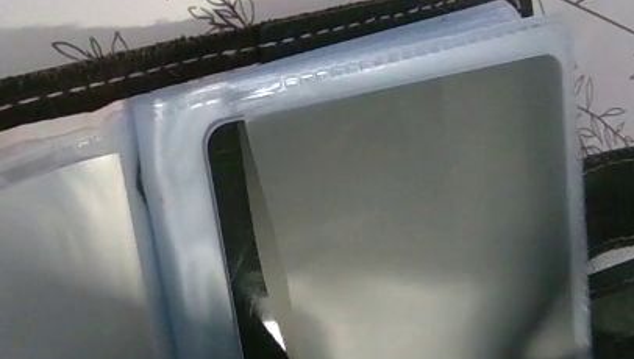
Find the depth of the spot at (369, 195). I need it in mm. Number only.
96
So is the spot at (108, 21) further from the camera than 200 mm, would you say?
no
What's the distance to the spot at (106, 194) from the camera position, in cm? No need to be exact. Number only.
8
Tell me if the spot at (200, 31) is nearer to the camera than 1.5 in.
no
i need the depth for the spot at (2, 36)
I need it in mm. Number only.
76
